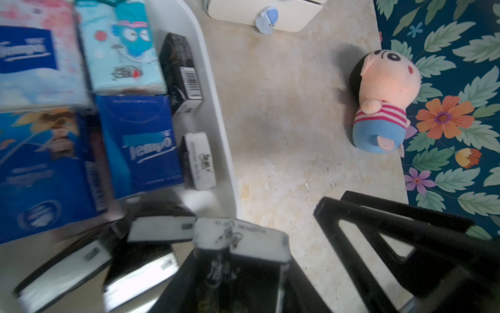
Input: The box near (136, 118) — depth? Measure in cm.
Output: Approximately 13.7 cm.
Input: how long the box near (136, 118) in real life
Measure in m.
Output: Maybe 0.072 m.
